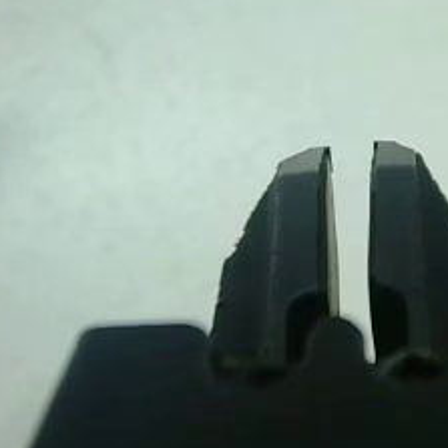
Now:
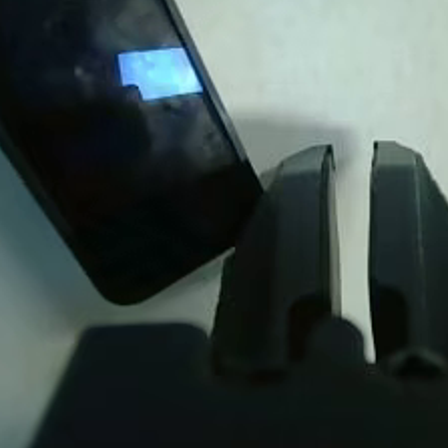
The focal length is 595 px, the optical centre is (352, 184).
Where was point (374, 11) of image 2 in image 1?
out of view
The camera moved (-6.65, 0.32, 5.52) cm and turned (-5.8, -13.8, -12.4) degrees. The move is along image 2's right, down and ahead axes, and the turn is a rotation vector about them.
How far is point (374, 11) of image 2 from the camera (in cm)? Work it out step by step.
Same point in image 1: out of view, so can't triangulate
Depth ~ 11.4 cm
